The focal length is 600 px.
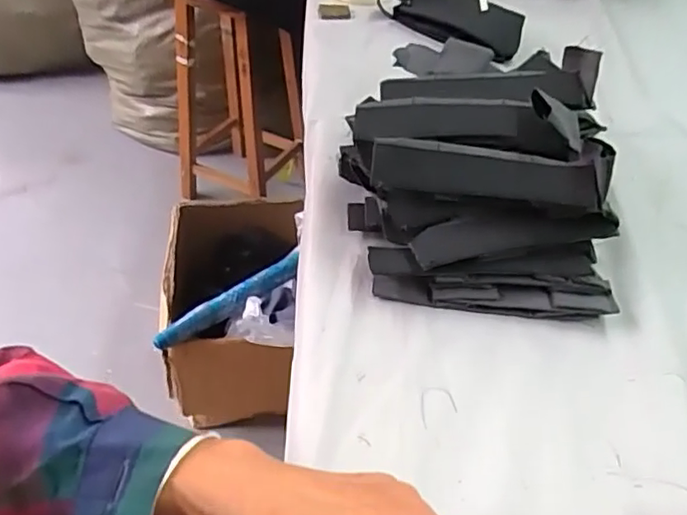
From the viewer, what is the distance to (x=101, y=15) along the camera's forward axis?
1.772 m

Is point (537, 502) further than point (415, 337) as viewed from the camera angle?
No

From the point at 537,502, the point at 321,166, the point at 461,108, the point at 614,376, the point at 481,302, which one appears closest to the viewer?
the point at 537,502

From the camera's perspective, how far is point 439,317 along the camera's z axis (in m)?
0.477

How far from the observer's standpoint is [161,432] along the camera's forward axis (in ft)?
0.907

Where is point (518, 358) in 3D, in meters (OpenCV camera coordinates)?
(0.135, 0.078, 0.449)

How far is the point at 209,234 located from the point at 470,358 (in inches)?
40.01

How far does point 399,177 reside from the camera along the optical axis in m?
0.490

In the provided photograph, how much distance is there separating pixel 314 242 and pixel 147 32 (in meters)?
1.401

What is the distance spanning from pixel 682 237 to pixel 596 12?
0.542 metres

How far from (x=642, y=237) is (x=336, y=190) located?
0.304 meters

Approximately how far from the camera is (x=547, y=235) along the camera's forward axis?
1.639 feet

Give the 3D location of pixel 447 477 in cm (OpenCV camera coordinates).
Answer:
(6.8, 14.3, 37.6)

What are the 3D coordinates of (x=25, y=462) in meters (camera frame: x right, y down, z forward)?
(-0.140, 0.092, 0.268)

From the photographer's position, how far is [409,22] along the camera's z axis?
902 millimetres

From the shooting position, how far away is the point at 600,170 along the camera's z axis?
1.581ft

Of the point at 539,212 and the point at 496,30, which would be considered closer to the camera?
the point at 539,212

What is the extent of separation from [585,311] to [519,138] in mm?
158

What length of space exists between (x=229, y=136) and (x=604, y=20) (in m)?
1.179

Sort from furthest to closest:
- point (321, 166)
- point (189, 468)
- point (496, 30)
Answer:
point (496, 30) > point (321, 166) > point (189, 468)

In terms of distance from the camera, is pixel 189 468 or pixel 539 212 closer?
pixel 189 468

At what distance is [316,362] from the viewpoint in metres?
0.448

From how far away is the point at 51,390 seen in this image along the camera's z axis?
286 millimetres
